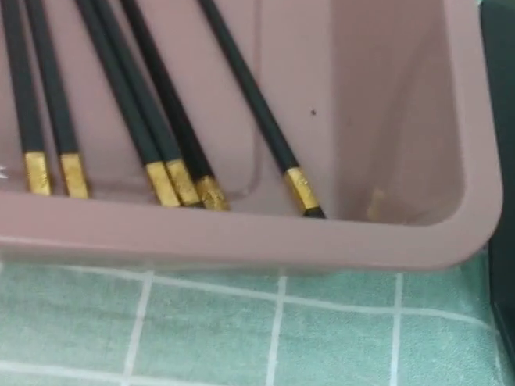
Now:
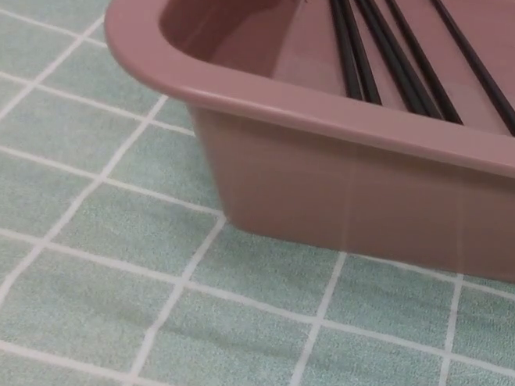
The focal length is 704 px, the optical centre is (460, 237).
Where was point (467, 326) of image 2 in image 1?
[155, 335]
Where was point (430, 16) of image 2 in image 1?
out of view
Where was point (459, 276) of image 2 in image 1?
[149, 271]
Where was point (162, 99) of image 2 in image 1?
out of view
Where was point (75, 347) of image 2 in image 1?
out of view
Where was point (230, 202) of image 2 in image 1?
out of view
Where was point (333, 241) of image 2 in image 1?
out of view
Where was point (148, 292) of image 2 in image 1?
out of view
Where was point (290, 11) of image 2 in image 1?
out of view
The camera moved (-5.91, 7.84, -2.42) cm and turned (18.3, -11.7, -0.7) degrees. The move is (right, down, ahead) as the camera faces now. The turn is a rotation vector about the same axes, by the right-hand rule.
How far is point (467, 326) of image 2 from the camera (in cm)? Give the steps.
Same point in image 1: (155, 335)
Lens distortion: small
Corrected for the turn = (155, 335) rotated by (-18.3, 11.7, 0.7) degrees = (291, 565)
Parallax in y = 565 - 326 = 239 px
Pixels from centre = 565 - 237 = 328 px
Depth = (focal length * move down - pixels from centre * move ahead) / parallax = (704 * 7.84 - 328 * (-2.42)) / 239 = (5519.36 - (-793.76)) / 239 = 6313.12 / 239 = 26.4 cm
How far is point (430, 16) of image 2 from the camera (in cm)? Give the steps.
Same point in image 1: out of view, so can't triangulate
Depth: about 40.4 cm
